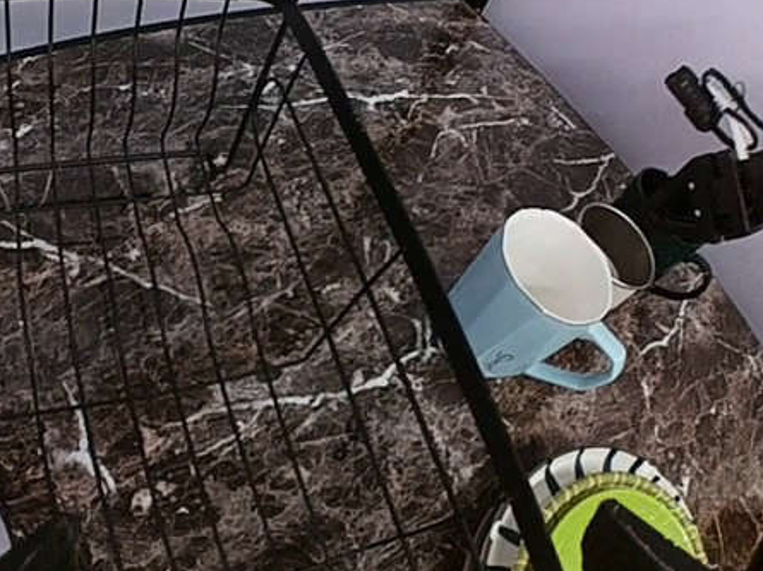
1. Poking the cup so it moves away from the image's vertical centre line: left or right side?
A) right B) left
B)
2. Would cropping away the left half of the photo leave the part of the lime-green plate @ (573, 508) in it?
A) yes B) no
A)
3. After a pan to centre the cup that stops halfway, on which side of centre does the cup remain, right or left?
A) left B) right
B)
